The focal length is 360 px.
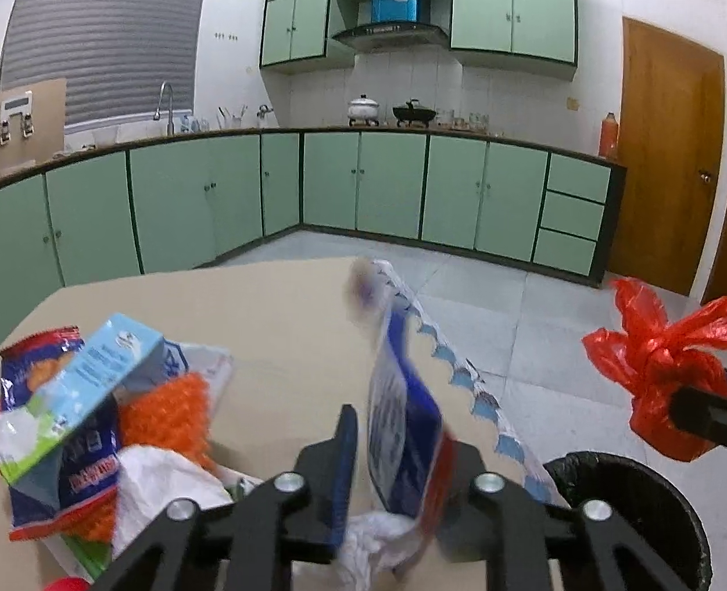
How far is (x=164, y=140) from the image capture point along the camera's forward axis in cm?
145.0

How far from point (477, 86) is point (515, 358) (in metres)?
2.089

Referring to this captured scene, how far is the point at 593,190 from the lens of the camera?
168.6 cm

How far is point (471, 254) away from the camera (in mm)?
2200

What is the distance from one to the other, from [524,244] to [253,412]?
2105mm

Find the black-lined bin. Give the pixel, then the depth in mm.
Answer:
(637,507), 359 mm

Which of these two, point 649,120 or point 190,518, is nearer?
point 190,518

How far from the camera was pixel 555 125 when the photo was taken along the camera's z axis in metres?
2.083

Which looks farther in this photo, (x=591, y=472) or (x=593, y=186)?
(x=593, y=186)

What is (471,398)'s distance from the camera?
9.56 inches

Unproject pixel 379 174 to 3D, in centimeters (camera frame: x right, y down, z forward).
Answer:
(9.4, -80.6, 226.9)

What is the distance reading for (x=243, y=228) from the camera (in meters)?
2.136

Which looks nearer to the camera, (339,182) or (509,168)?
(509,168)

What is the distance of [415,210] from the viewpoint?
2251mm

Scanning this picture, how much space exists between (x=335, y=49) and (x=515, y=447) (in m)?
2.886

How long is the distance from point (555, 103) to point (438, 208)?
1.226 m

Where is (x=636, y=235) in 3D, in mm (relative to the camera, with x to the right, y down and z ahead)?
(2001, -506, 2063)

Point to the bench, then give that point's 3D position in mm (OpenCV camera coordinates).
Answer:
[271,321], at (-91, 25, 345)

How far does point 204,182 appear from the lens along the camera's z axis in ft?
5.762

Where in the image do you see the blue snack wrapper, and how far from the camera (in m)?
(408,443), 0.093 m
